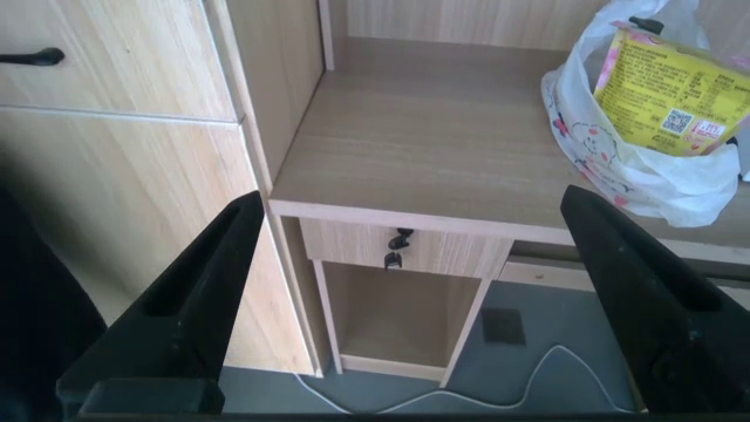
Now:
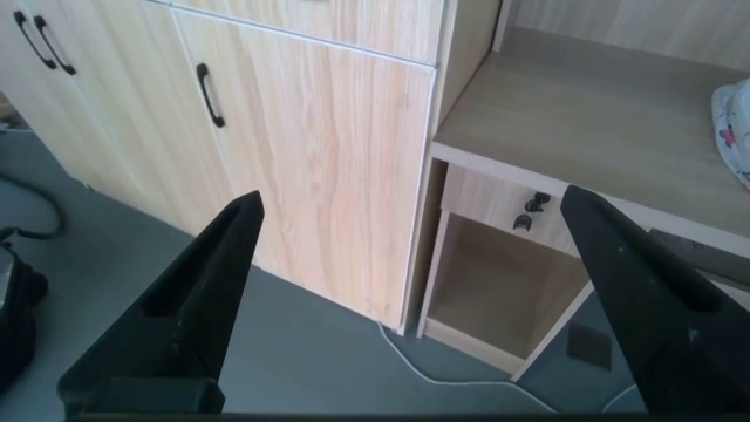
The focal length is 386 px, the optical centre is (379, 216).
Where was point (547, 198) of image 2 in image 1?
[410, 232]
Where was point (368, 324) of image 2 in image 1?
[284, 377]
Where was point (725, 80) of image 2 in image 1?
[549, 63]
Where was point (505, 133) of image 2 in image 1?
[351, 168]
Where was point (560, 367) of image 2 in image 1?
[481, 357]
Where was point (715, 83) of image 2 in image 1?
[541, 69]
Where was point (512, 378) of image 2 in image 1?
[440, 384]
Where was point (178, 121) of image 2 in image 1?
out of view
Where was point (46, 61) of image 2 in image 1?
out of view
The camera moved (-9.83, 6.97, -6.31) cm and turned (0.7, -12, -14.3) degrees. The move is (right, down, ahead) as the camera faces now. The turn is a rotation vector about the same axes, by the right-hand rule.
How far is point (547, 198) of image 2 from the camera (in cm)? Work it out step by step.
Match in image 1: (410, 232)
Lens distortion: small
Without the rotation = (410, 232) rotated by (-0.7, 12, 14.3) degrees = (487, 255)
Shift in x = 487 - 547 = -60 px
Pixels from centre = 487 - 379 = 108 px
Depth = (focal length * move right - pixels from centre * move ahead) / shift = (386 * (-9.83) - 108 * (-6.31)) / (-60) = (-3794.38 - (-681.48)) / (-60) = -3112.9 / (-60) = 51.9 cm
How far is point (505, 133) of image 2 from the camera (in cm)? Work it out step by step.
Match in image 1: (351, 168)
Lens distortion: small
Without the rotation = (351, 168) rotated by (-0.7, 12, 14.3) degrees = (444, 177)
Shift in x = 444 - 505 = -61 px
Pixels from centre = 444 - 379 = 65 px
Depth = (focal length * move right - pixels from centre * move ahead) / shift = (386 * (-9.83) - 65 * (-6.31)) / (-61) = (-3794.38 - (-410.15)) / (-61) = -3384.23 / (-61) = 55.5 cm
